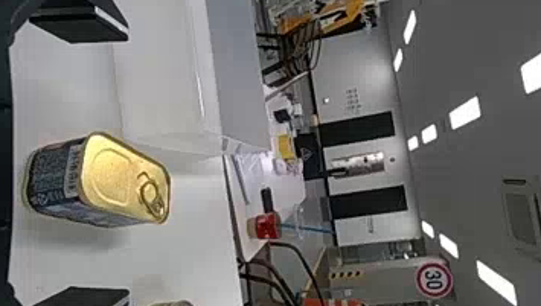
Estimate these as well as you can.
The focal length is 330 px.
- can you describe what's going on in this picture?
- the view is turned sideways and shows a white tabletop with a rectangular tin that has a gold pull-tab lid and a dark label, next to a large pale box-like shape. behind it is a big indoor workspace with cluttered tables, cables, some yellow equipment and rows of bright ceiling lights. there's also a round sign with a red border and the number 30.
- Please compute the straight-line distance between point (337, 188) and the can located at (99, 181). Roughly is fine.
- around 7.5 m
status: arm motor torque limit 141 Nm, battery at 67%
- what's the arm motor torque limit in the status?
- the arm motor torque limit is 141 Nm.
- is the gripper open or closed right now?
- it's open
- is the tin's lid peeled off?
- no, the lid is still on the tin.
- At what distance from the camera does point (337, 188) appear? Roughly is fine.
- around 7.5 m
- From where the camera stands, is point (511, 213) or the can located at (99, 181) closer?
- the can located at (99, 181)
